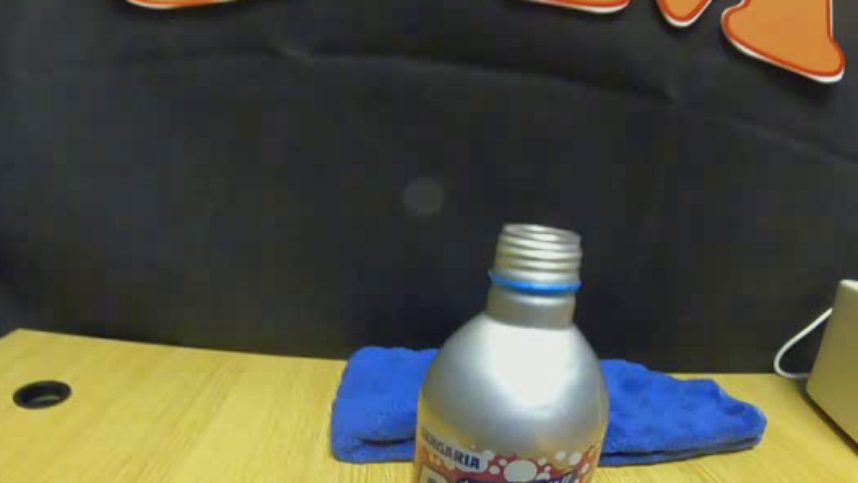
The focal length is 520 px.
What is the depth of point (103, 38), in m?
0.337
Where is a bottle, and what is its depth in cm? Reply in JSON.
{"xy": [504, 454], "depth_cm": 14.7}
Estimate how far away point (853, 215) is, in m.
0.519
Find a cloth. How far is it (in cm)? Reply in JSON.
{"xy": [663, 412], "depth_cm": 39.7}
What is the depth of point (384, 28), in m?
0.375
